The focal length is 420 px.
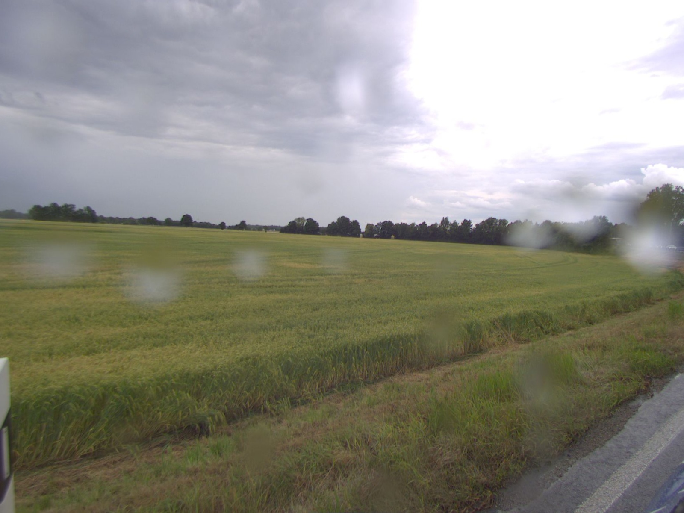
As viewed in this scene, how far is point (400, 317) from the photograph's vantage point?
11200mm

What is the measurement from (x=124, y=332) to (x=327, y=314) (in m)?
4.78

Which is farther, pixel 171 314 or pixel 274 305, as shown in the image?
pixel 274 305

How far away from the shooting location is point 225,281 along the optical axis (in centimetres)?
1905

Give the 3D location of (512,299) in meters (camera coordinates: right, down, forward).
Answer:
(6.51, 1.60, 16.00)

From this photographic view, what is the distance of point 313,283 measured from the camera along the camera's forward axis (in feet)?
64.5

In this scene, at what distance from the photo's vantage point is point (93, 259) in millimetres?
27972

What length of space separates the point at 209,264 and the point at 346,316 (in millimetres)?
19253

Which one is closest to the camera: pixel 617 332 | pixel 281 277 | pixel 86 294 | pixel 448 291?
pixel 617 332

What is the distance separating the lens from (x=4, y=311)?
34.8ft

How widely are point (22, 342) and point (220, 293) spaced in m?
7.22

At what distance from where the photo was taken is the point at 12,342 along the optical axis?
26.1 feet

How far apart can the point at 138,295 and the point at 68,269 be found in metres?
10.4

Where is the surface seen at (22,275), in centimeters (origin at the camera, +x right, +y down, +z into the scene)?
(-1387, 77, 1892)

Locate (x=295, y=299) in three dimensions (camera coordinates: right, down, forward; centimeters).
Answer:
(-150, 134, 1393)

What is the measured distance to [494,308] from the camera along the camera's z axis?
12.7 m

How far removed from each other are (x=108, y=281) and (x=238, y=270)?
7569 millimetres

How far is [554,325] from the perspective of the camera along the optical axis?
12.1 m

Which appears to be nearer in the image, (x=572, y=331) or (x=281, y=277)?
(x=572, y=331)

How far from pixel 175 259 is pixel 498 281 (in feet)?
71.3

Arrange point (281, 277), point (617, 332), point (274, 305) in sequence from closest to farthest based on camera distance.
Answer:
point (617, 332)
point (274, 305)
point (281, 277)

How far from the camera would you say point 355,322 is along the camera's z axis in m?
10.3

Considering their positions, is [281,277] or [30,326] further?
[281,277]
